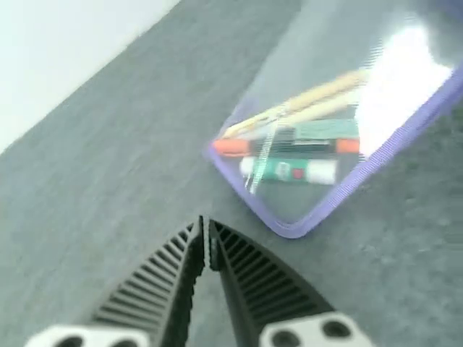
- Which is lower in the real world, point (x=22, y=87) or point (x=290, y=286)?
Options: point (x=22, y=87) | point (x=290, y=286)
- point (x=22, y=87)
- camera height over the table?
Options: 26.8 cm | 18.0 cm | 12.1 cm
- 26.8 cm
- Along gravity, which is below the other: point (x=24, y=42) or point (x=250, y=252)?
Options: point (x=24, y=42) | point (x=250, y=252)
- point (x=24, y=42)
